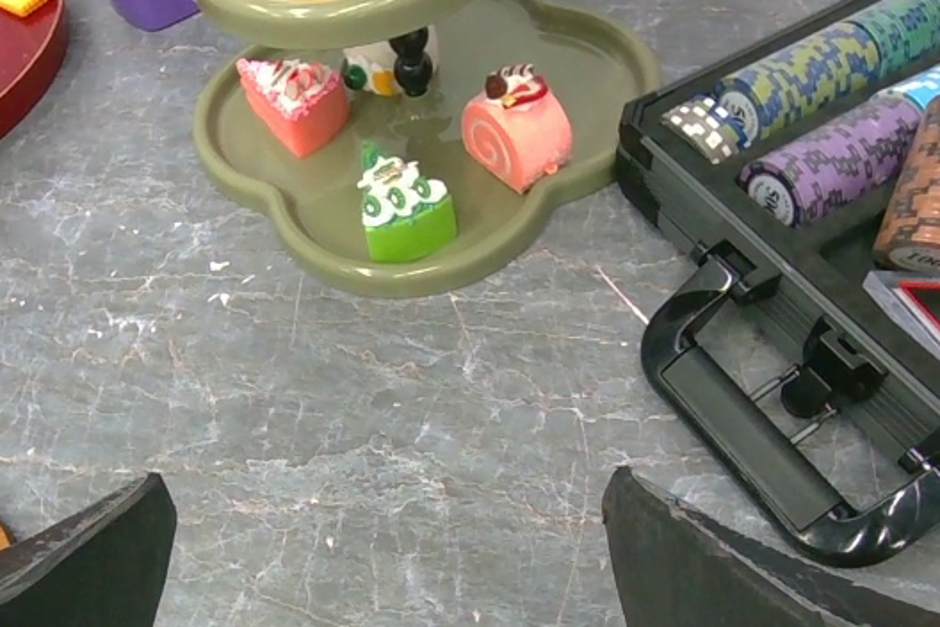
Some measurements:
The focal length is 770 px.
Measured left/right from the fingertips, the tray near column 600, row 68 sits 13 centimeters right.
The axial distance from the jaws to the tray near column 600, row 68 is 37 centimeters.
